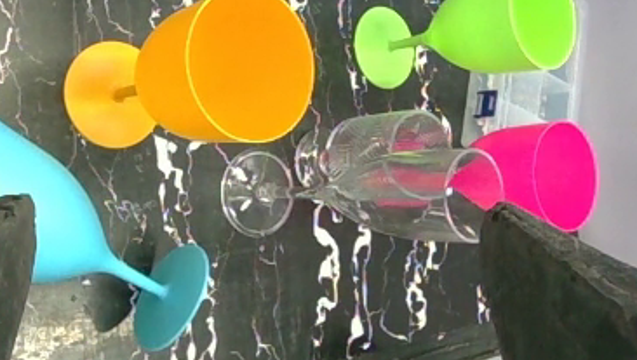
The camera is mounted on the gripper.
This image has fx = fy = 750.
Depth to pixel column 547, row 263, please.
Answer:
Approx. 11.9 cm
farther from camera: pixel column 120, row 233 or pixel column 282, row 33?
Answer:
Pixel column 120, row 233
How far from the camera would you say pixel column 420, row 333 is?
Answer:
Approx. 71.5 cm
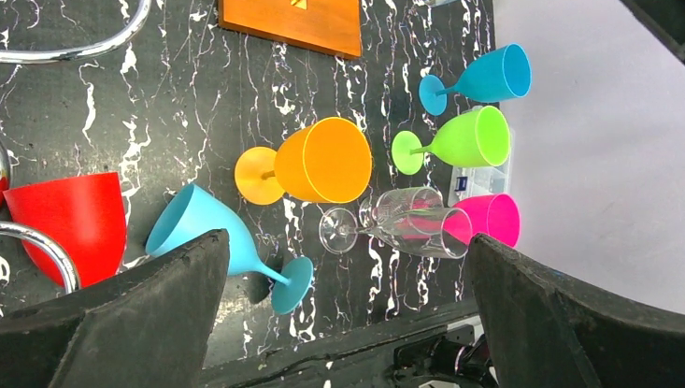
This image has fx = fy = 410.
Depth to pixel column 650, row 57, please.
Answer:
Approx. 66.5 cm
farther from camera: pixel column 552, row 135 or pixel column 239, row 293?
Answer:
Pixel column 552, row 135
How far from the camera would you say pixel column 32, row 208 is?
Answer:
Approx. 32.8 cm
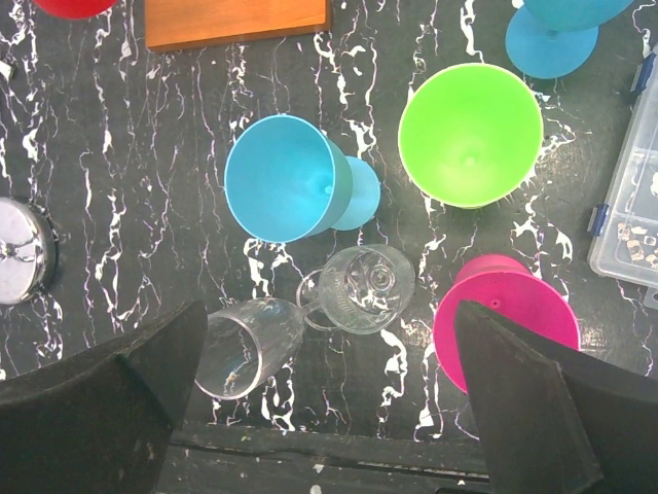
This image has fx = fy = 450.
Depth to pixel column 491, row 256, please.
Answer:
Approx. 41.0 cm
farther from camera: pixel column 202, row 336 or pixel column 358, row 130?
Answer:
Pixel column 358, row 130
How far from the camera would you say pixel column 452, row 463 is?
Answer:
Approx. 44.1 cm
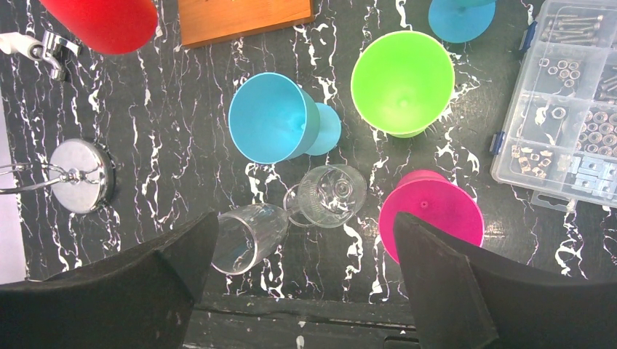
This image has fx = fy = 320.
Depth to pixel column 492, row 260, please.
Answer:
Approx. 8.5 cm
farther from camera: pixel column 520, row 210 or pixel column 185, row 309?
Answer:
Pixel column 520, row 210
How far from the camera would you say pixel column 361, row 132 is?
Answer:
Approx. 43.6 cm
